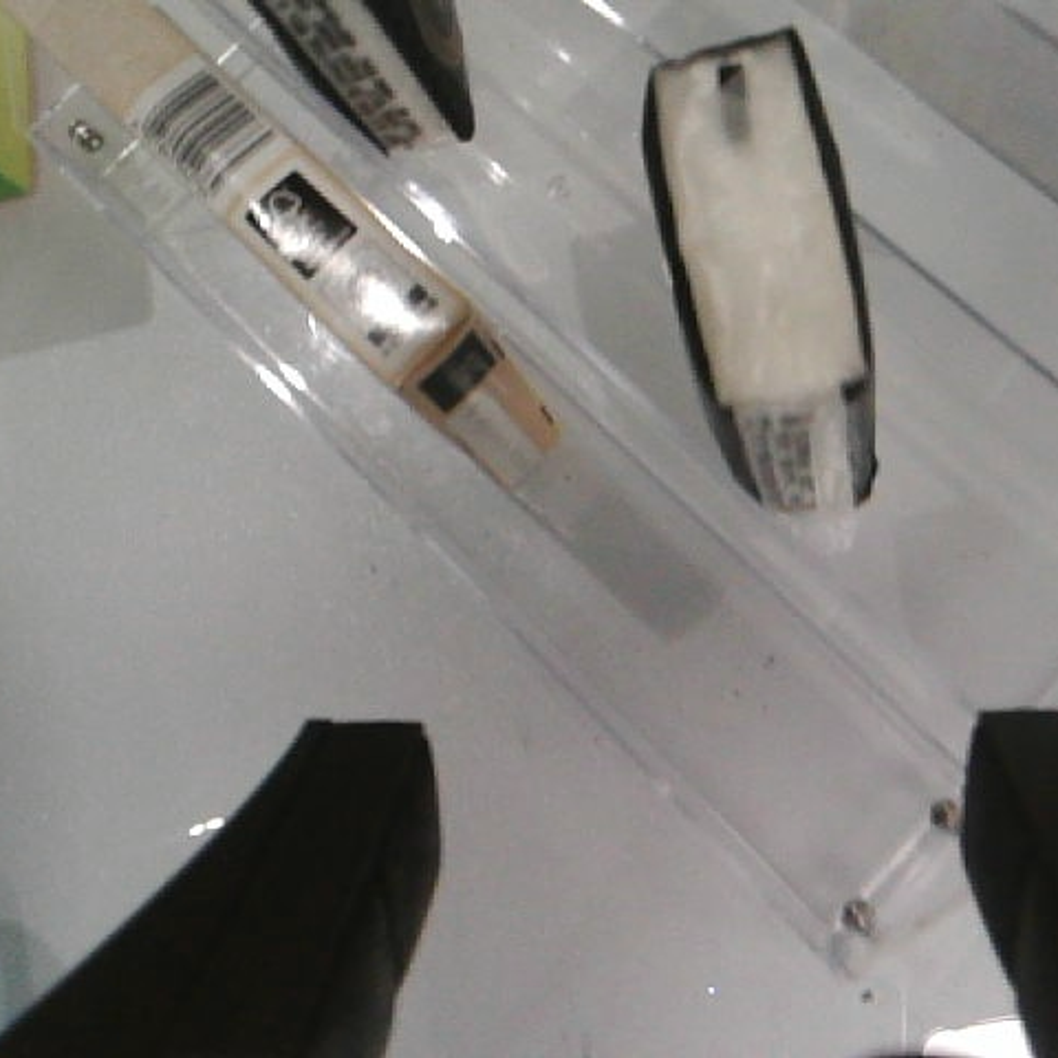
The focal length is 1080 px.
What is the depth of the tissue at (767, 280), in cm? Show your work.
Real span ≈ 2.7 cm
Edge pixels: (676, 301), (861, 259)
Span in pixels = √((861 - 676)² + (301 - 259)²) = 190 px
Depth = focal length × real span / span in pixels = 1080 × 2.7 / 190 = 15.3 cm
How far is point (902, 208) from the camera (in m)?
0.316
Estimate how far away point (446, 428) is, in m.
0.250
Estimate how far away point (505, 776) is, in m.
0.291
